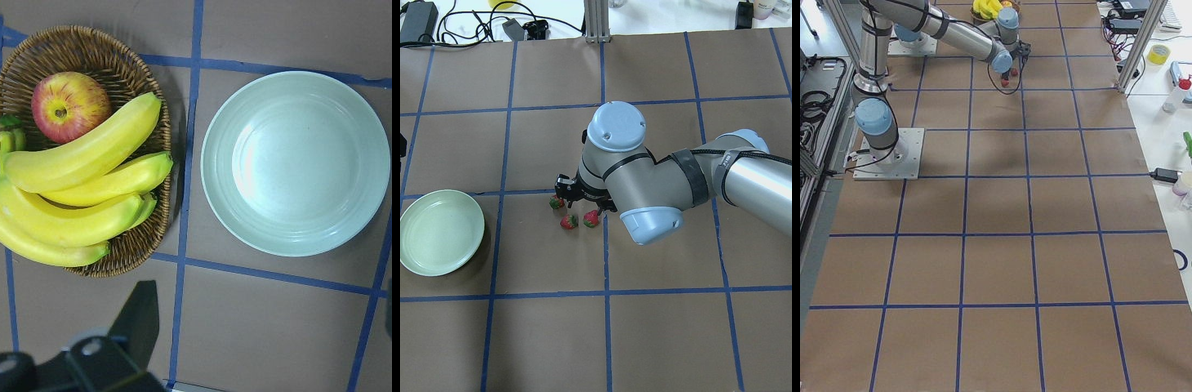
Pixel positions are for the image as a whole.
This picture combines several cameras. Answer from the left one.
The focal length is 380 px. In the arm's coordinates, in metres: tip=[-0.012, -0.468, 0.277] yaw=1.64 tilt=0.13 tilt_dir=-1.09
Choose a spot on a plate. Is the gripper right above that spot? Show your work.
Plate: pixel (295, 163)
Spot straight below the gripper: (289, 167)
Error right in the image ≈ 0.007 m
Error up in the image ≈ 0.004 m
Image right, in the arm's axes = (cos(yaw), sin(yaw)) = (cos(1.64), sin(1.64)) = (-0.069, 0.998)
Image up, in the arm's axes = (-sin(yaw), cos(yaw)) = (-0.998, -0.069)
Move = error right × image right + error up × image up = 0.007 × (-0.069, 0.998) + 0.004 × (-0.998, -0.069) = (-0.004, 0.007) m
New position = tip + move = (-0.012, -0.468) + (-0.004, 0.007) = (-0.016, -0.461) m
Length of the move = √((-0.004)² + 0.007²) = 0.008 m
Lined up (within 0.02 m)? 0.008 < 0.02, so yes
